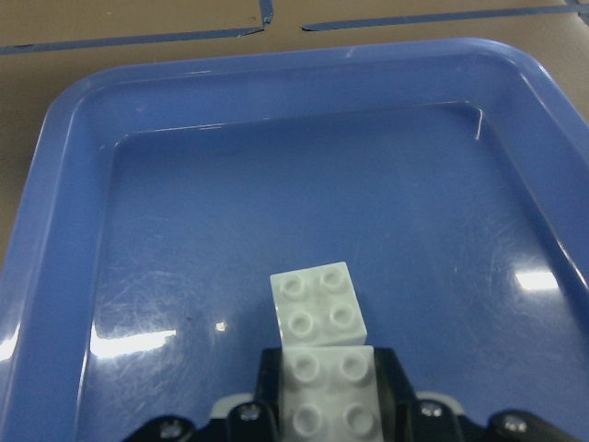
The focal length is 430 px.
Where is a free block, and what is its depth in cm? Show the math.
Position in the image: (317, 302)
Edges: (277, 317), (357, 302)
Size in pixels = √((357 − 277)² + (317 − 302)²) = 81 px
Actual size ≈ 3.2 cm
Distance from the camera = focal length × actual size ÷ size in pixels = 430 × 3.2 ÷ 81 = 17.0 cm
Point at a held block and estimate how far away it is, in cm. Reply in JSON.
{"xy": [328, 395], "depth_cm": 14.0}
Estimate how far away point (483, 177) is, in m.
0.23
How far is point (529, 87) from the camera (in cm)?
22.6
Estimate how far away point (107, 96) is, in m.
0.23
